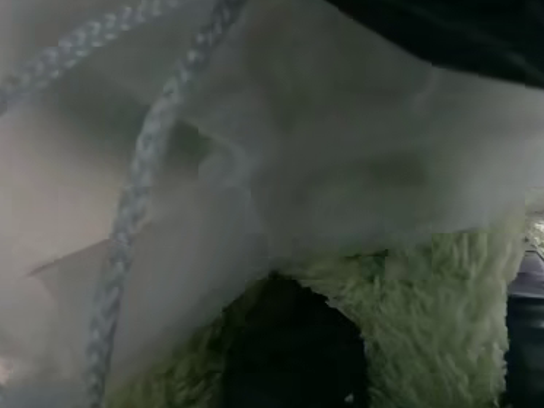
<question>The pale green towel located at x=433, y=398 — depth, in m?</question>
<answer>I'd say 0.060 m.</answer>
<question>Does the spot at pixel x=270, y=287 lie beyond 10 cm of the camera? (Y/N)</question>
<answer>N</answer>
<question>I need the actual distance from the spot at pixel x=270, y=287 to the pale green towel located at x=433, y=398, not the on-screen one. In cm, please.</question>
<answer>Around 2.3 cm.</answer>
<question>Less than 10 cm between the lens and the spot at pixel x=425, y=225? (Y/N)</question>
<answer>Y</answer>
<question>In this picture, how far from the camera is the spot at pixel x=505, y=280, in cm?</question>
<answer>I'd estimate 6.1 cm.</answer>
